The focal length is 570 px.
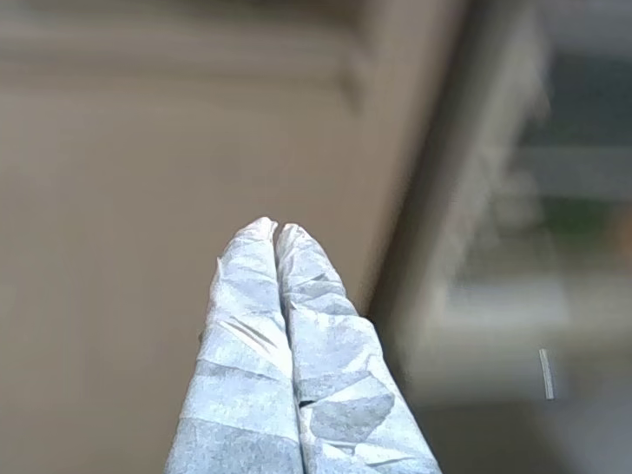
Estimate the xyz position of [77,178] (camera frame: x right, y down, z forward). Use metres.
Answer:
(-0.197, -0.050, 0.449)

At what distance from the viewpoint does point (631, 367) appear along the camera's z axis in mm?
750

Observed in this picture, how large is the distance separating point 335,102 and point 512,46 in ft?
0.476

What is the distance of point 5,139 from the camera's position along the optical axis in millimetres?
414

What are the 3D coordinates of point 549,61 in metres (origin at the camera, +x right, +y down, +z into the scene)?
(0.189, -0.146, 0.526)

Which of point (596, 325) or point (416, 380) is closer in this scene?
point (416, 380)

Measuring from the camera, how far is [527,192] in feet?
2.027

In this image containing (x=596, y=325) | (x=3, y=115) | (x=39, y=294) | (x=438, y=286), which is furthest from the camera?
(x=596, y=325)

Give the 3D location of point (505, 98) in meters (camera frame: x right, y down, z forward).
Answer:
(0.153, -0.116, 0.520)

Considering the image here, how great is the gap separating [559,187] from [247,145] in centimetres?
33.7

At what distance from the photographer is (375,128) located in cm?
51.7

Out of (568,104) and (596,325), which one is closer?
(568,104)

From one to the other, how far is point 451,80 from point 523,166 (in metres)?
0.124

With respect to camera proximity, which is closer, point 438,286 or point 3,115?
point 3,115

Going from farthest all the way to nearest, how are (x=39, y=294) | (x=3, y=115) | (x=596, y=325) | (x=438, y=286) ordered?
(x=596, y=325) → (x=438, y=286) → (x=39, y=294) → (x=3, y=115)

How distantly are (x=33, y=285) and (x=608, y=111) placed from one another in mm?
556

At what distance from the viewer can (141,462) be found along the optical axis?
64.0 cm

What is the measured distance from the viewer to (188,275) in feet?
1.742

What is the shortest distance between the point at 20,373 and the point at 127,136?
26.9 centimetres

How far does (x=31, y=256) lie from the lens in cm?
46.8

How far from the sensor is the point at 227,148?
0.481 metres

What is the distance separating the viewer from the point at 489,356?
0.699m

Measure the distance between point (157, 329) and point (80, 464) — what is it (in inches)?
8.33
